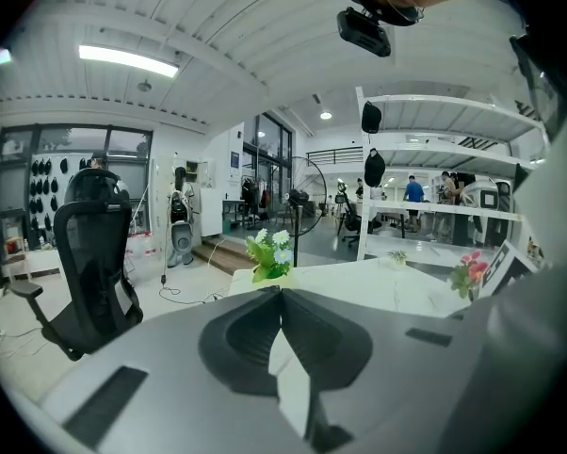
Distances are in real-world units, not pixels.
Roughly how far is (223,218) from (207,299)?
226.9 centimetres

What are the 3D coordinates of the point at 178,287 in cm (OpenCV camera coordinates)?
(-132.9, 78.8, 148.0)

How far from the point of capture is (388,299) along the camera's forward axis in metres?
0.299

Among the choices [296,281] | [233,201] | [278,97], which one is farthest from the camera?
[233,201]

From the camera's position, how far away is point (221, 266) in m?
1.945

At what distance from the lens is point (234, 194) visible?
12.373 ft

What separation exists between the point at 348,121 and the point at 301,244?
6.517 meters

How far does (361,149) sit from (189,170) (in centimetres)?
693.8

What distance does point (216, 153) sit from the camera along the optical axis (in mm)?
3104

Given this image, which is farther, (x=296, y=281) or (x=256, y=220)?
(x=256, y=220)

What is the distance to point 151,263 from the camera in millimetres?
1860

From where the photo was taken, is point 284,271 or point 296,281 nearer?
point 284,271

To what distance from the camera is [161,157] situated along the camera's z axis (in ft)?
5.957

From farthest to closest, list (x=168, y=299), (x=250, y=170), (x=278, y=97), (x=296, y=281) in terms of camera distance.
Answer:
(x=250, y=170)
(x=278, y=97)
(x=168, y=299)
(x=296, y=281)

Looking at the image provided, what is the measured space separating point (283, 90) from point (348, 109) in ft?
15.824

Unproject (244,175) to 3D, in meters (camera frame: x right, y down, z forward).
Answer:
(-1.224, -1.613, 4.183)

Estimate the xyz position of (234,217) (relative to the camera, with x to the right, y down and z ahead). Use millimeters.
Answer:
(-1375, -272, 3794)

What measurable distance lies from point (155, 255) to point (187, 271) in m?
0.785

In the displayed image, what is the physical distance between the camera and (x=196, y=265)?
2087 millimetres

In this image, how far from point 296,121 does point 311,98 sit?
165.1cm

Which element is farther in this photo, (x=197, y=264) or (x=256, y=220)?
(x=256, y=220)

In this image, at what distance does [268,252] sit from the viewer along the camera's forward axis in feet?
0.983

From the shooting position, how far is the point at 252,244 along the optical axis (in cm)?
32.4
